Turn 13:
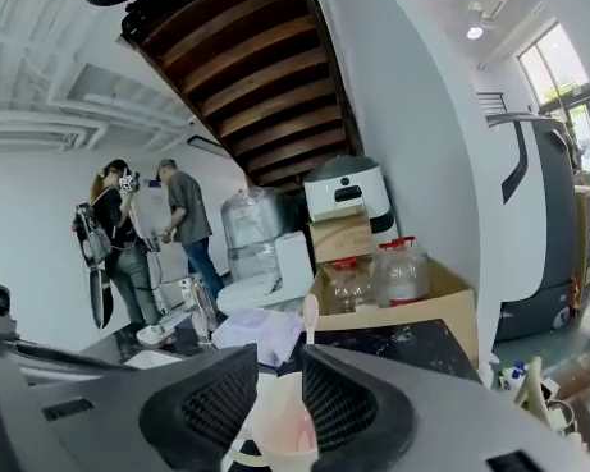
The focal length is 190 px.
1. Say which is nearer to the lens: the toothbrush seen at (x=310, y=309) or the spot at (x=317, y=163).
The toothbrush seen at (x=310, y=309)
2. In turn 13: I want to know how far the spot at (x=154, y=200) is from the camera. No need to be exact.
2.3 meters
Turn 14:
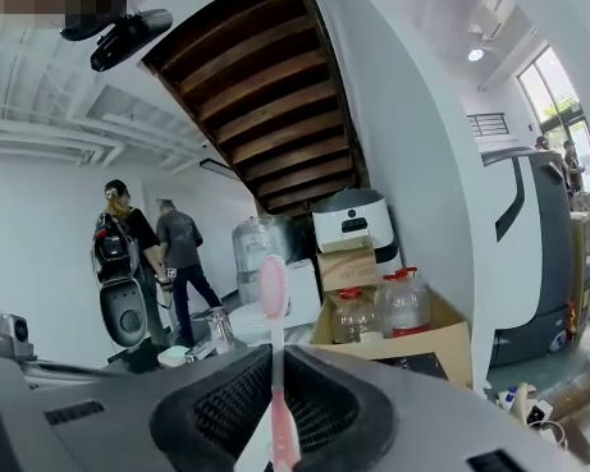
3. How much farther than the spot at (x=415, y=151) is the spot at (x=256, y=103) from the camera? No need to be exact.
0.8 meters
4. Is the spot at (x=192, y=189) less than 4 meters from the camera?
Yes
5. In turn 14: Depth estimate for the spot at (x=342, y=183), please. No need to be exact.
2.3 meters
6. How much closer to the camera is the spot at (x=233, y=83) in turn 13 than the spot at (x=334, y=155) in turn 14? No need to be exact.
0.6 meters
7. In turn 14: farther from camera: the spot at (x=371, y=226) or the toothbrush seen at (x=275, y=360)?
The spot at (x=371, y=226)
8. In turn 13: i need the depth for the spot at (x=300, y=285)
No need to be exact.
1.0 meters
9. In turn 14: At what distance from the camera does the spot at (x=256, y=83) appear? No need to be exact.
1.4 meters
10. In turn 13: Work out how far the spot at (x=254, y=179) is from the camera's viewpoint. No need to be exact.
2.4 meters
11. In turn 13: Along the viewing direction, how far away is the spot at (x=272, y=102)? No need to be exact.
1.6 meters
